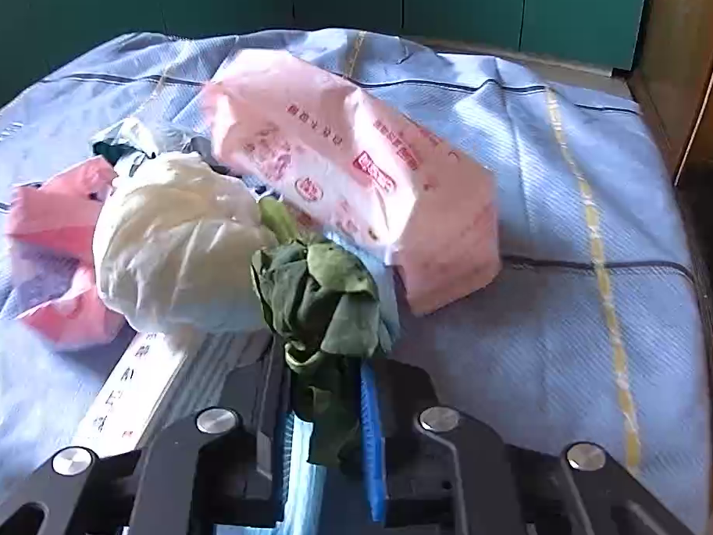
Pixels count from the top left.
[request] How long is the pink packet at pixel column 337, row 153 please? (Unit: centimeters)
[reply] 14.6
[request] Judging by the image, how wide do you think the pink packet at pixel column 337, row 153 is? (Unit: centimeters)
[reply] 5.1
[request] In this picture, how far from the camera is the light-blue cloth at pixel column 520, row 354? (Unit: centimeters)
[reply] 17.0
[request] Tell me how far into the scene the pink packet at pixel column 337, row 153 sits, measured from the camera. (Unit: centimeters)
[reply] 18.2
